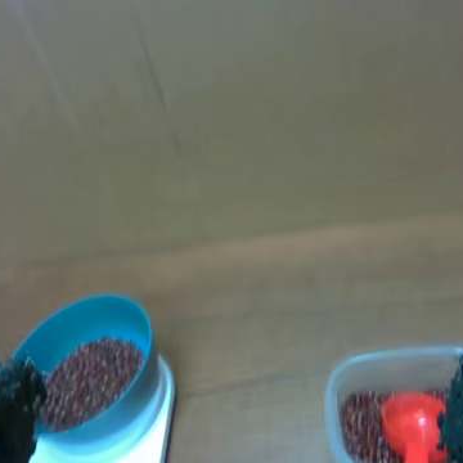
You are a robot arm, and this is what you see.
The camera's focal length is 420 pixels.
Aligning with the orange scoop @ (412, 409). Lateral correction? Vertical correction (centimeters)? Relative to where the gripper currently aims, the orange scoop @ (412, 409) lies 14.6 cm right and 23.4 cm down.
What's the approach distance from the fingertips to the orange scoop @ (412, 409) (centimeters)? Only counting the approach direction, the orange scoop @ (412, 409) is forward of the fingertip plane by 20.4 cm.
